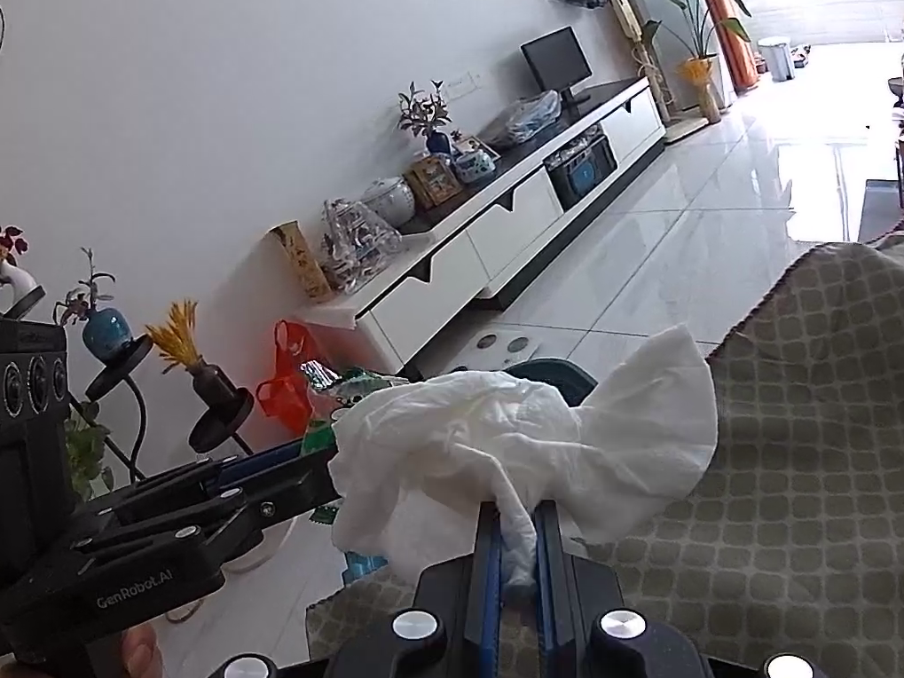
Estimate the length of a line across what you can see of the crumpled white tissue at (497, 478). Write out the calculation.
Real size ≈ 9.7 cm
Edges: (340, 511), (716, 433)
Size in pixels = √((716 − 340)² + (511 − 433)²) = 384 px
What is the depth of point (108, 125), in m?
1.182
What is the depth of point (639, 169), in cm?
248.6
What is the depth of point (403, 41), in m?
1.843
